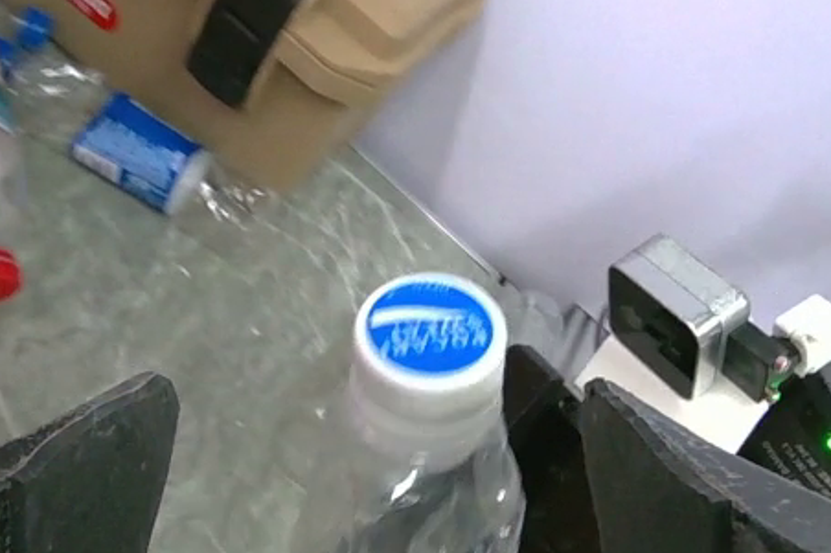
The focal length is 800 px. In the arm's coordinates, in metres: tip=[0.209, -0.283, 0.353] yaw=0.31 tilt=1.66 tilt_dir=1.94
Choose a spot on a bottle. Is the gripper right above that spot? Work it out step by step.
Bottle: at (412, 509)
Spot straight below the gripper: (375, 391)
Gap right in the picture ≈ 0.026 m
Gap up in the picture ≈ -0.003 m
Picture right, in the arm's axes = (cos(yaw), sin(yaw)) = (cos(0.31), sin(0.31)) = (0.952, 0.305)
Picture up, in the arm's axes = (-sin(yaw), cos(yaw)) = (-0.305, 0.952)
Move = gap right * picture right + gap up * picture up = 0.026 * (0.952, 0.305) + (-0.003) * (-0.305, 0.952) = (0.026, 0.005) m
Target = tip + move = (0.209, -0.283) + (0.026, 0.005) = (0.235, -0.278) m
Length of the move = sqrt(0.026^2 + 0.005^2) = 0.026 m
Lined up (within 0.02 m)? 0.026 >= 0.02, so no
